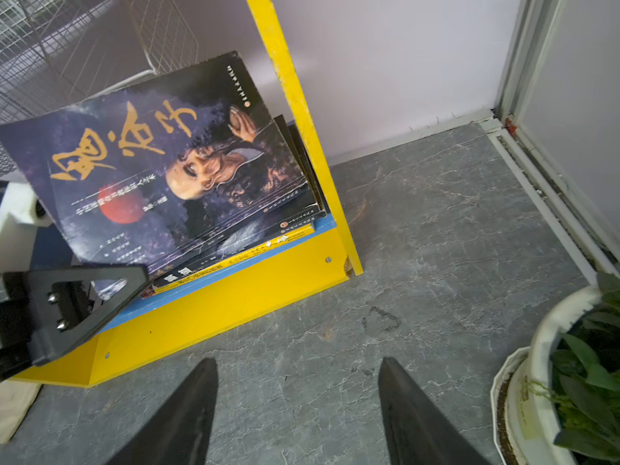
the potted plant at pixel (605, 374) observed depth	0.153m
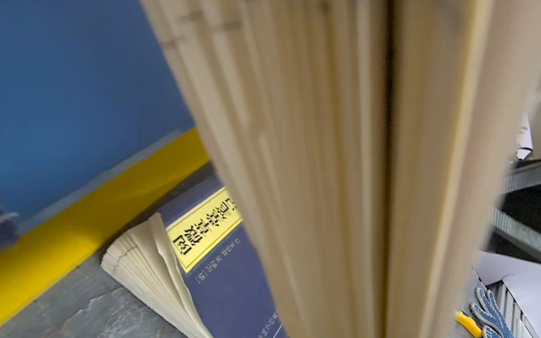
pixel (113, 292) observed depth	0.262m
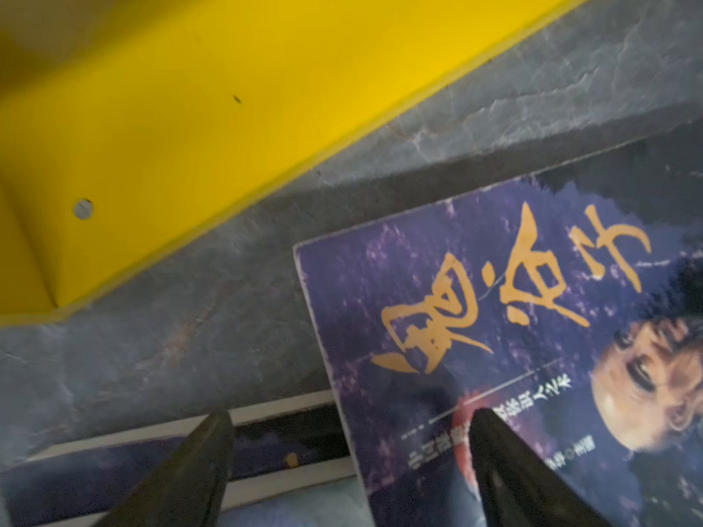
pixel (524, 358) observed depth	0.113m
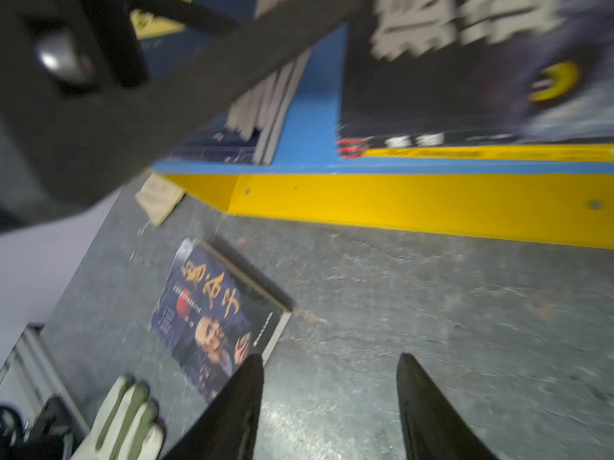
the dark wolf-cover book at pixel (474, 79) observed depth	0.126m
